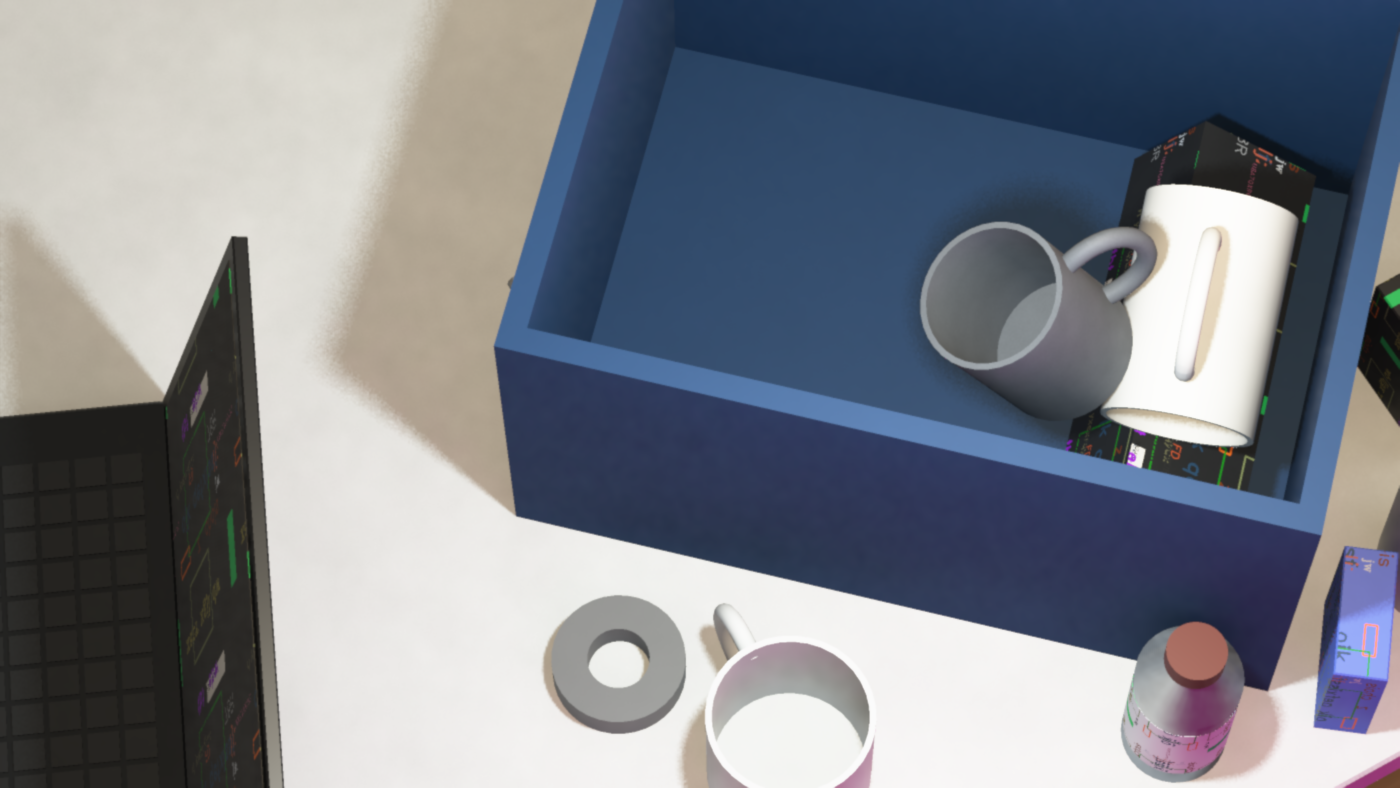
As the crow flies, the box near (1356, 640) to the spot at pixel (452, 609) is 1.5 ft.
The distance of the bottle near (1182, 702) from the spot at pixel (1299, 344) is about 0.9 ft.
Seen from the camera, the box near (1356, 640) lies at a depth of 6.9 ft.
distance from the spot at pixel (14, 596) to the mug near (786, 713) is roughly 1.3 ft
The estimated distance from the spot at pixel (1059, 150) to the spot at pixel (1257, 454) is 0.7 ft.
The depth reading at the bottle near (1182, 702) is 6.8 ft.
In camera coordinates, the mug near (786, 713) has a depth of 7.2 ft.
